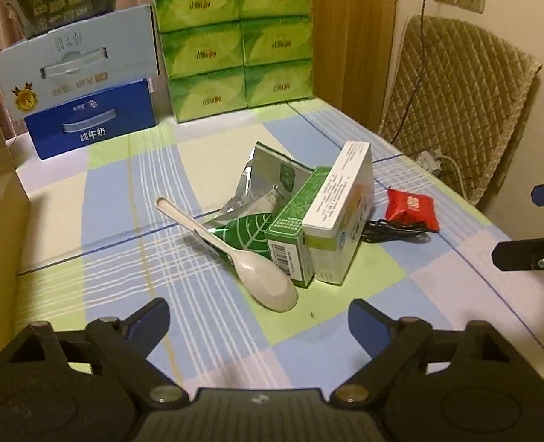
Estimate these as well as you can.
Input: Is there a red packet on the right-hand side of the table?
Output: Yes, a small red packet is visible on the right-hand side of the table.
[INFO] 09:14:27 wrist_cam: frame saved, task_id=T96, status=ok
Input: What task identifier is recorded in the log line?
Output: The recorded task identifier is T96.
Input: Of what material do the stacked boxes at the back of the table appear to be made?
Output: They appear to be made of cardboard.
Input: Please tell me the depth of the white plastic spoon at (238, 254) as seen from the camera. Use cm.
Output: 25.1 cm or so.
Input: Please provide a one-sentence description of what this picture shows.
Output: The picture shows a table with a pastel striped covering, on which a spoon, small cartons and shiny packets lie in front of a black gripper, with further boxes stacked behind them.
